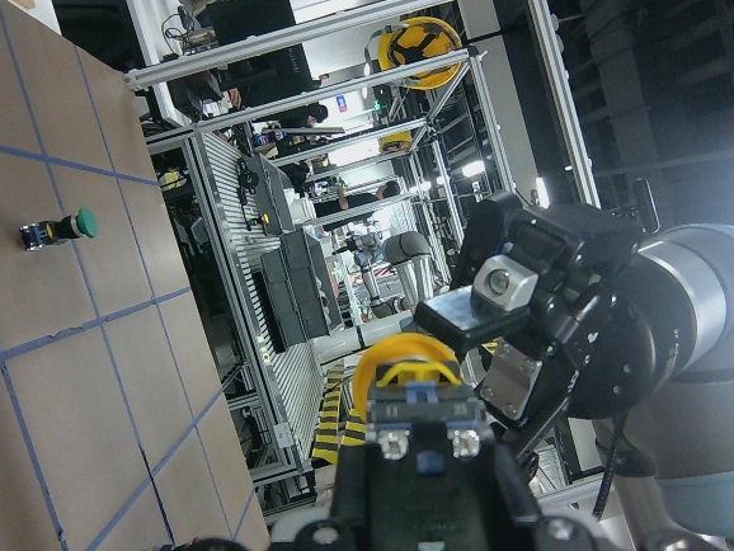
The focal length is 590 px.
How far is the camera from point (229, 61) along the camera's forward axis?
49.87 inches

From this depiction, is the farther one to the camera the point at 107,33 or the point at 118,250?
the point at 107,33

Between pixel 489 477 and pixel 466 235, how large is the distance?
217 mm

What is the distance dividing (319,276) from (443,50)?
916 mm

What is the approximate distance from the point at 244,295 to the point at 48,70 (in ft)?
3.427

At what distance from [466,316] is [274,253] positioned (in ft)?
6.096

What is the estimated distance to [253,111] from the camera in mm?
1884

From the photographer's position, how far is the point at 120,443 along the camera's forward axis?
2.646 feet

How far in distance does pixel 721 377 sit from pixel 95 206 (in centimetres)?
89.2

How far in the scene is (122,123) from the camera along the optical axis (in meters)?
1.171

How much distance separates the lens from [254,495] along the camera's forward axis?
1.344 metres

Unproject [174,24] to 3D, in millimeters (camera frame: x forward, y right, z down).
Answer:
(2280, -744, -971)

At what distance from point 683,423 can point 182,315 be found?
102.0cm

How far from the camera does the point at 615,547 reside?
4.46 inches

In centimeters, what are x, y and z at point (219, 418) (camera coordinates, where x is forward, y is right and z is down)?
(125.3, -31.2, 30.2)

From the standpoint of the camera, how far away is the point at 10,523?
0.562 meters

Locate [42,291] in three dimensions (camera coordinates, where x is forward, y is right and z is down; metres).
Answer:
(0.723, -0.394, 0.019)

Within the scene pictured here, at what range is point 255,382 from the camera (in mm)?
1886

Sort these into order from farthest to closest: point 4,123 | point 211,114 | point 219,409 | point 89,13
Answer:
point 211,114
point 89,13
point 219,409
point 4,123

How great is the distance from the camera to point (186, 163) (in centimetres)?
187.2

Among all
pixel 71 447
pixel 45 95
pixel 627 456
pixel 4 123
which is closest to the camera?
pixel 627 456

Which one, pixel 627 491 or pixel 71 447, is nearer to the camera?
pixel 627 491

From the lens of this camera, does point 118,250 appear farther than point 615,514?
Yes
